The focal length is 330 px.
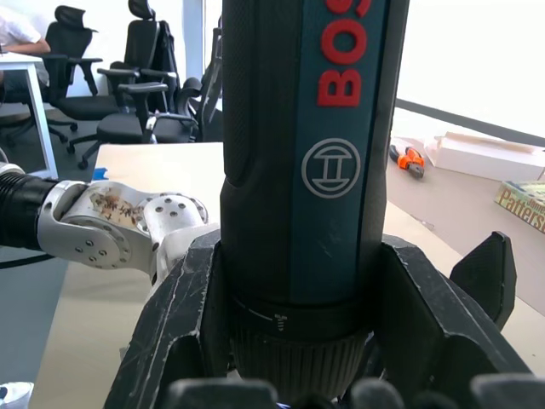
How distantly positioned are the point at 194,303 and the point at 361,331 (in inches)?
1.68

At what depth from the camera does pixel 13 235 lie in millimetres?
242

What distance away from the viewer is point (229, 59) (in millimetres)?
64

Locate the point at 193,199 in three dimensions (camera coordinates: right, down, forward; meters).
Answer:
(-0.067, -0.001, 0.278)

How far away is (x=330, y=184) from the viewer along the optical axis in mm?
65

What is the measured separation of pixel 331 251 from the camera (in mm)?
69

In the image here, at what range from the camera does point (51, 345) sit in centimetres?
23.0

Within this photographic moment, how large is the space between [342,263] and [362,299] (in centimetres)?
1.3

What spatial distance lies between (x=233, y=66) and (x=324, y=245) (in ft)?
0.129

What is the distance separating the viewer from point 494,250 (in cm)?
13.9

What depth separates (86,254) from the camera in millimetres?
247

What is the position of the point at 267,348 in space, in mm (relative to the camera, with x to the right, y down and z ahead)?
(-1, 34, 78)

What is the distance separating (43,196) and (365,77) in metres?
0.259

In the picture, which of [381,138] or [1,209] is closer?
[381,138]

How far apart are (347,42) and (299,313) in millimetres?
55

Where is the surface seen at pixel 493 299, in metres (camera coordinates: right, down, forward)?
(0.092, 0.041, 0.138)

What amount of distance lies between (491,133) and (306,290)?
0.975m

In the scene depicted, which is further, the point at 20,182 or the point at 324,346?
the point at 20,182

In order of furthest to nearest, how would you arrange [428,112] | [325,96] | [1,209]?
1. [428,112]
2. [1,209]
3. [325,96]

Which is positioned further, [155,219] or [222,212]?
[155,219]

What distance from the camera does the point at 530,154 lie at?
0.610 m

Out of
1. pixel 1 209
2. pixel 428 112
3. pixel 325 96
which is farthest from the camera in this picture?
pixel 428 112

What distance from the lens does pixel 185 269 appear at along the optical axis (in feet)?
0.234
